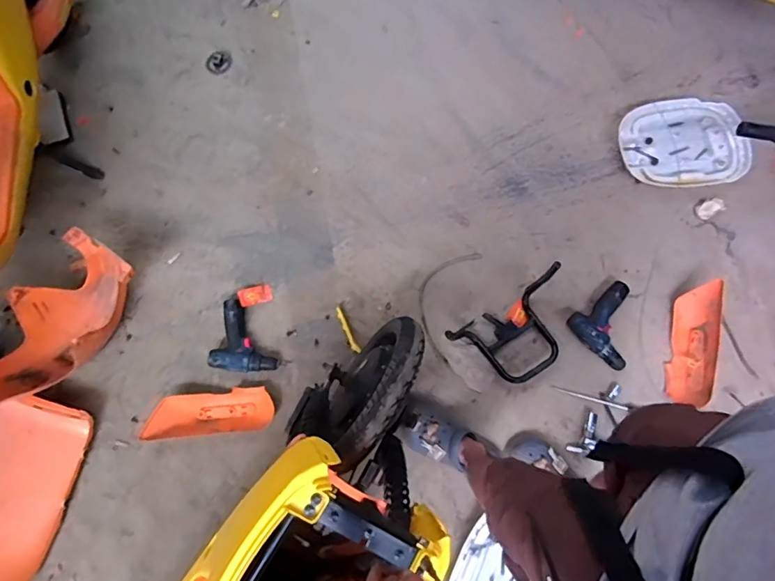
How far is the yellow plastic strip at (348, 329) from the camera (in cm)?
128.1
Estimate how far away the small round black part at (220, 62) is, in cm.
147.8
